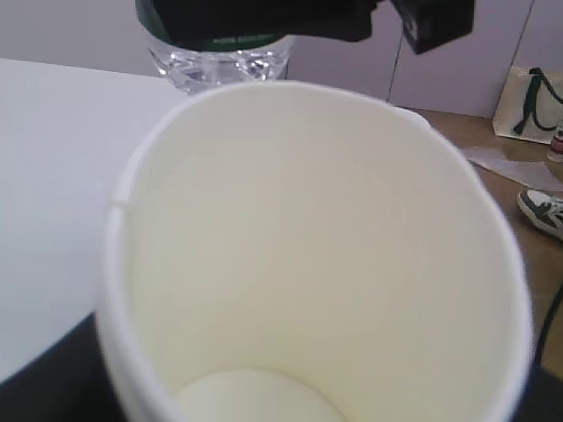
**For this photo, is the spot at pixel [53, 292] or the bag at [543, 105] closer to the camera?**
The spot at pixel [53, 292]

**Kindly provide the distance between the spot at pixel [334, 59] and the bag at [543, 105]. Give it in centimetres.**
About 75.8 cm

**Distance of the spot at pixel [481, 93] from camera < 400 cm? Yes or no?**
Yes

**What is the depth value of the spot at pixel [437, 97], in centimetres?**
About 209.1 cm

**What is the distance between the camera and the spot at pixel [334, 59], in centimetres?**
About 201.0 cm

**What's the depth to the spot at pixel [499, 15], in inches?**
About 74.1 in

